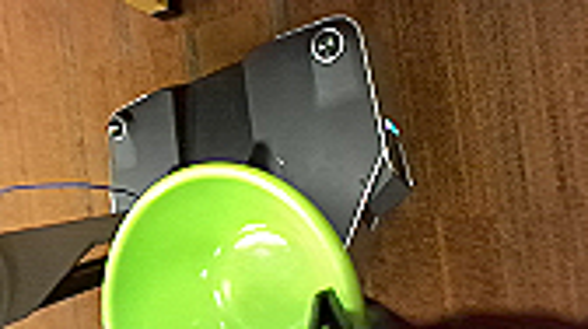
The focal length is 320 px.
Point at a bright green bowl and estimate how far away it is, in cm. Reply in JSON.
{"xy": [229, 253], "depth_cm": 17.3}
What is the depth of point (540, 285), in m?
0.665
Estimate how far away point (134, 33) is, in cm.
110.6
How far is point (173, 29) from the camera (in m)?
1.028
